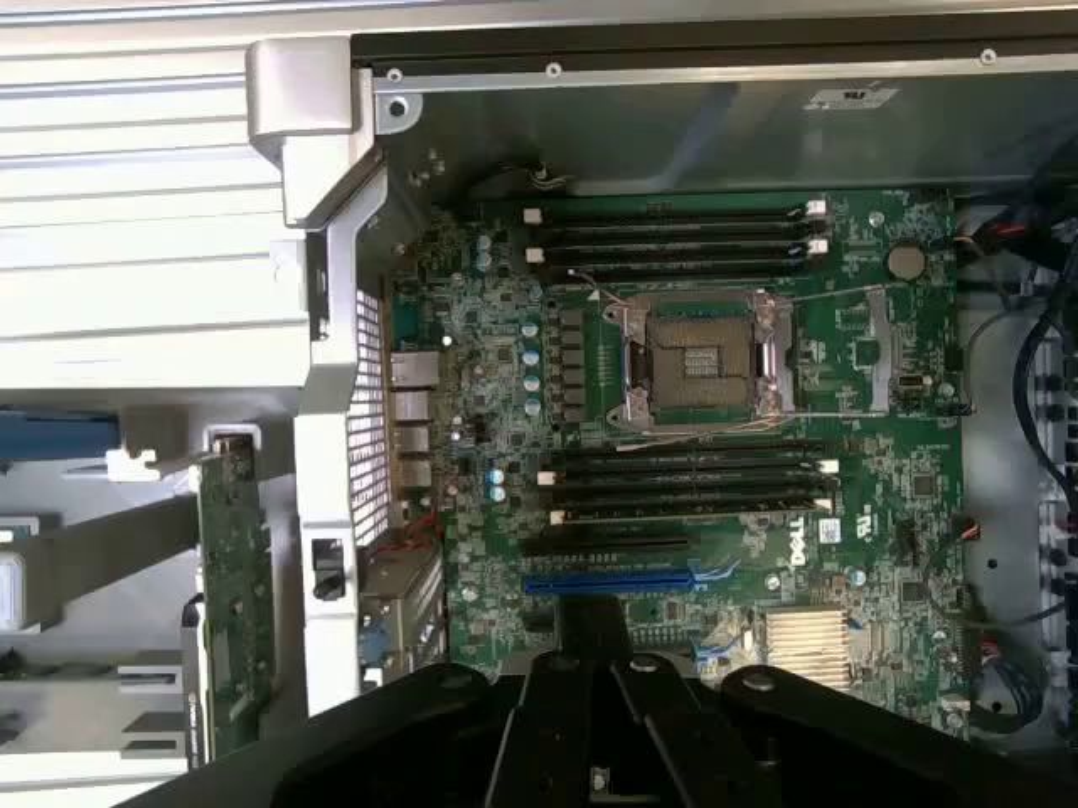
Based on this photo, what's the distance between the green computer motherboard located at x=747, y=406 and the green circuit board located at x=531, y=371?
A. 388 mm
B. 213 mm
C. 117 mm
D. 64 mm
C
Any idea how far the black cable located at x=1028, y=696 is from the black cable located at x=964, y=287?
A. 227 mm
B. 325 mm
A
